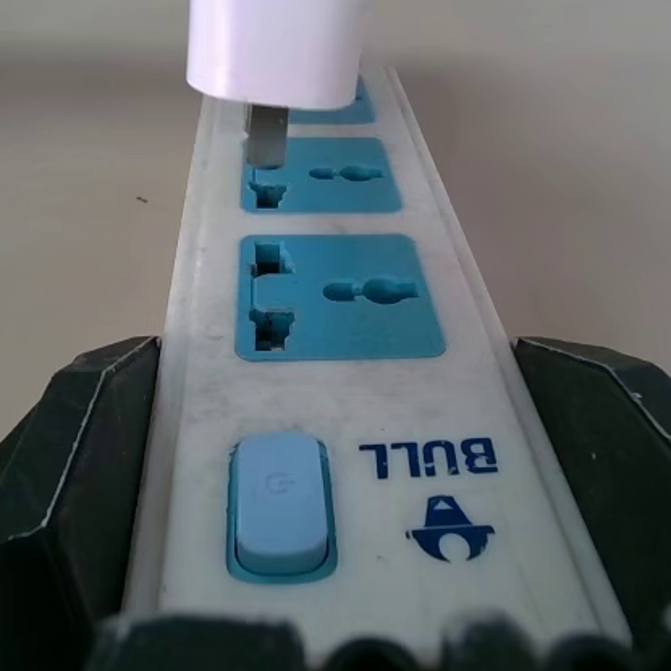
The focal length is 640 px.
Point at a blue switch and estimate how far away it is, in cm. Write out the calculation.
Pixel: (280, 505)
Endpoints: (281, 432), (281, 582)
Span in pixels = 582 - 432 = 150 px
True span ≈ 1.8 cm
Distance from the camera = focal length * true span / span in pixels = 640 * 1.8 / 150 = 7.7 cm
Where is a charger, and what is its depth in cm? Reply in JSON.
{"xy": [274, 0], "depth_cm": 8.4}
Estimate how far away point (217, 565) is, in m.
0.071
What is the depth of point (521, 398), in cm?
9.0
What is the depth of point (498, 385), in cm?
9.1
